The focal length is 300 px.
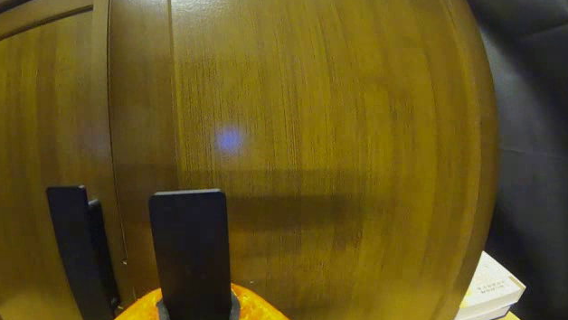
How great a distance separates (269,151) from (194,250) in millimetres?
86

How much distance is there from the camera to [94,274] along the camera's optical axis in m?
0.145

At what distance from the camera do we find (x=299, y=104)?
17.7 cm

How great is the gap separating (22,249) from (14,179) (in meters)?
0.074

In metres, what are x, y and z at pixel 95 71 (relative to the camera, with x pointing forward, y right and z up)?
(0.156, -0.122, 0.070)

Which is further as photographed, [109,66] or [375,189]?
[375,189]

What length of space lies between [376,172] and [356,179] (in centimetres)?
1.6

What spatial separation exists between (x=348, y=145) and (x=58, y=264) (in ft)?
0.799

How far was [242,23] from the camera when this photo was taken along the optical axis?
0.164m

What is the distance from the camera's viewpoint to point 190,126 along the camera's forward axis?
165 mm

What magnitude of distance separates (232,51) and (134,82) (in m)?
0.064

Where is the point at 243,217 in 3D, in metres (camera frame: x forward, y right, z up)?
(0.178, -0.024, -0.041)

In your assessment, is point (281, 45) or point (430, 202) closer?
point (281, 45)

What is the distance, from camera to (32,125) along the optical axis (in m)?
0.154

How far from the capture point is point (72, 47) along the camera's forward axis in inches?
5.96

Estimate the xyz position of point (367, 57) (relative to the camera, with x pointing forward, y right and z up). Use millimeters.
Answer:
(181, 61, 77)

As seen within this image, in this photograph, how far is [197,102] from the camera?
0.541 ft

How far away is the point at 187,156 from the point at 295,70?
3.54 inches

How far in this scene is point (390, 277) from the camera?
205 mm

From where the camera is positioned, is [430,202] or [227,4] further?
[430,202]

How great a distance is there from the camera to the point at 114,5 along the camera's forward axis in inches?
5.67
